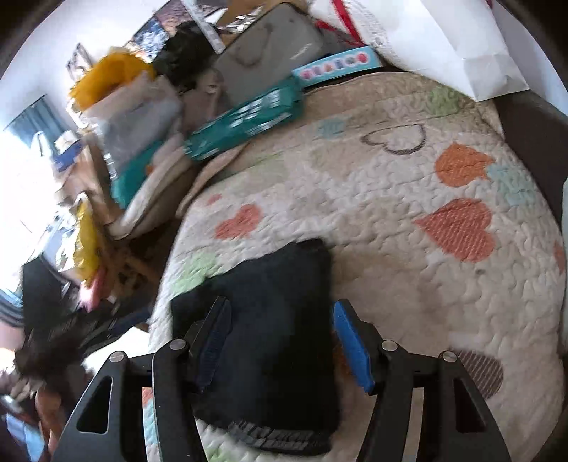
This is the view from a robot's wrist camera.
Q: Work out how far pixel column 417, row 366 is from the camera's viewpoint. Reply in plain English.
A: About 6.2 centimetres.
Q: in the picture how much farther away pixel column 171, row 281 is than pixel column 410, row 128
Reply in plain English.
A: 7.5 centimetres behind.
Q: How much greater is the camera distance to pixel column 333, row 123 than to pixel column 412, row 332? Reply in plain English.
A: Roughly 22.6 centimetres.
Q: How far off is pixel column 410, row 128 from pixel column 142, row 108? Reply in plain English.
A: 84.8 centimetres
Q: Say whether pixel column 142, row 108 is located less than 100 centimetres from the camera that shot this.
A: yep
